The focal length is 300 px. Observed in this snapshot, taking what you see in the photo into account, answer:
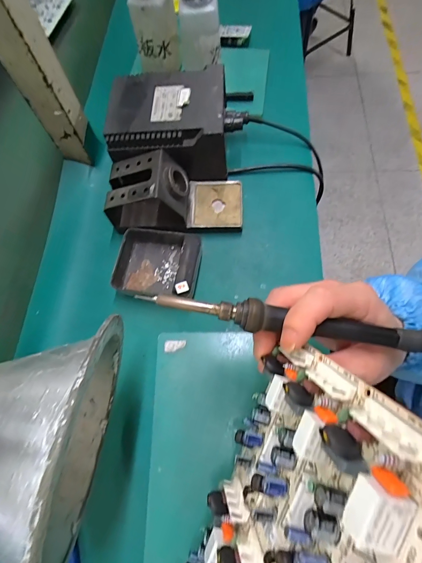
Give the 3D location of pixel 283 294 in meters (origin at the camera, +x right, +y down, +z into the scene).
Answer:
(0.052, 0.009, 0.219)

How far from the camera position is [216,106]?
1.124ft

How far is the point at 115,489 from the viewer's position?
0.297 meters

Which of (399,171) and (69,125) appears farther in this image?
(399,171)

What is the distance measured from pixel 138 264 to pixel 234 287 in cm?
12.3

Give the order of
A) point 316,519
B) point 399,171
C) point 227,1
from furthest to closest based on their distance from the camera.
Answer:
point 399,171, point 227,1, point 316,519

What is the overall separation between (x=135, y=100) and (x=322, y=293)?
33.9cm

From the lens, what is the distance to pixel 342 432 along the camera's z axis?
127 mm

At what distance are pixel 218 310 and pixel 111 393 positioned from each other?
153mm

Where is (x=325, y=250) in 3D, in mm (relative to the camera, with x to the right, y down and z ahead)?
(439, -118, 1162)

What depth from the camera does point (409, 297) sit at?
243mm

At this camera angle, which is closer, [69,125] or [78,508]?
[78,508]

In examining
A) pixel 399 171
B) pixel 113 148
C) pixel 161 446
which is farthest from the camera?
pixel 399 171

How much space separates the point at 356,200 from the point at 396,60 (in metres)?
0.840

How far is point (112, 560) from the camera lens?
0.926ft

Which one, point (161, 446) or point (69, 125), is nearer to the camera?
point (161, 446)

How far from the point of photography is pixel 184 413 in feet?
0.996

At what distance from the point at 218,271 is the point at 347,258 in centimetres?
92.5

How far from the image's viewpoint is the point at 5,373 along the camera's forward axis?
0.609 feet

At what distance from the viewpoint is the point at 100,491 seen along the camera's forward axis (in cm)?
29.3

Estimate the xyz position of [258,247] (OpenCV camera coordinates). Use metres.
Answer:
(0.059, -0.041, 0.374)

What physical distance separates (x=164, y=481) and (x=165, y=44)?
21.50 inches

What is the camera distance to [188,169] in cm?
37.9
